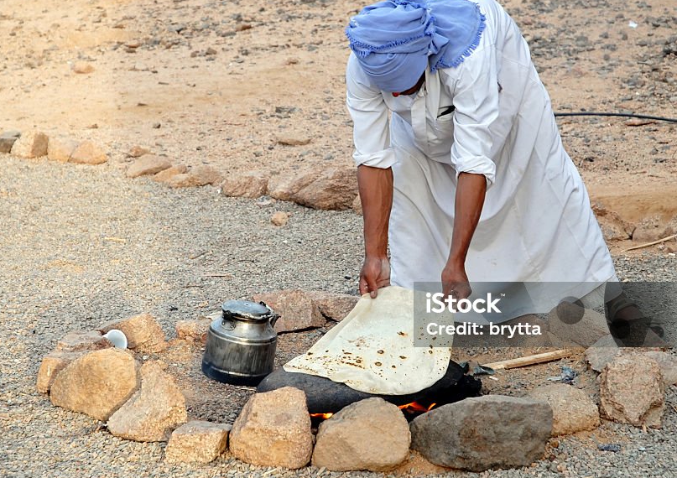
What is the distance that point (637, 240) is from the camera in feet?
16.6

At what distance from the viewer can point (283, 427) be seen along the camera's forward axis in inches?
115

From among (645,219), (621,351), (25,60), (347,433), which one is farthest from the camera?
(25,60)

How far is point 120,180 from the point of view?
639cm

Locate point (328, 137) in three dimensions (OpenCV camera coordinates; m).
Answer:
(-0.08, -0.78, 7.21)

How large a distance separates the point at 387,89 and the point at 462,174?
0.39 m

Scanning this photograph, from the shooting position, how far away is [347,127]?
741 centimetres

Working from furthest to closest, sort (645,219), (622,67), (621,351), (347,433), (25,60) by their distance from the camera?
(25,60) > (622,67) > (645,219) > (621,351) > (347,433)

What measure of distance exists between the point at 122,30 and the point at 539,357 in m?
7.96

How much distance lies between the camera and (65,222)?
561cm

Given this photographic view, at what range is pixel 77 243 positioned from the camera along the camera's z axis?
5266mm

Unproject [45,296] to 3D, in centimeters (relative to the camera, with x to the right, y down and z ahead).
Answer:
(-141, 28, 449)

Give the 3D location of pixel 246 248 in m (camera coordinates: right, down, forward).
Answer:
(-0.51, 0.05, 5.14)

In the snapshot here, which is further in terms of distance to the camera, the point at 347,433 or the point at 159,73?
the point at 159,73

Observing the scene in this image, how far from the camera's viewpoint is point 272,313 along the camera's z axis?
344cm

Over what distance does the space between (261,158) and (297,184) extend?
111cm

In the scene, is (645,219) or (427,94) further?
(645,219)

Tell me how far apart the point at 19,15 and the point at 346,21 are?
4.24 m

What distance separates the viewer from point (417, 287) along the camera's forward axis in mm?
3860

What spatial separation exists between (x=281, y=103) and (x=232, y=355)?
4983mm

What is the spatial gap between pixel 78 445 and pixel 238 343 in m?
0.65

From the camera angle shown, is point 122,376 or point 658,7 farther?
point 658,7

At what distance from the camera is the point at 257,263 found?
492cm
